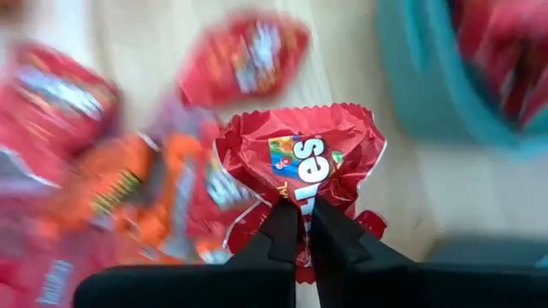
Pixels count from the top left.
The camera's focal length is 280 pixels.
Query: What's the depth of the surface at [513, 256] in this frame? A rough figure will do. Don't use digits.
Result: One hundred sixty-nine millimetres.
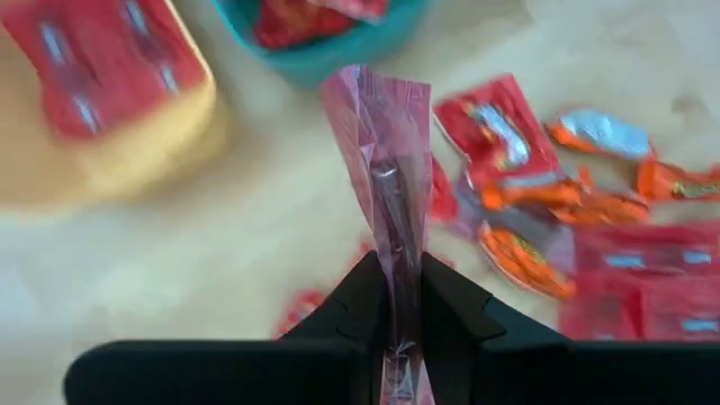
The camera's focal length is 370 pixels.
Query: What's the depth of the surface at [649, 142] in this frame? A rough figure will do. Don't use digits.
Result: Two hundred sixty-four millimetres.
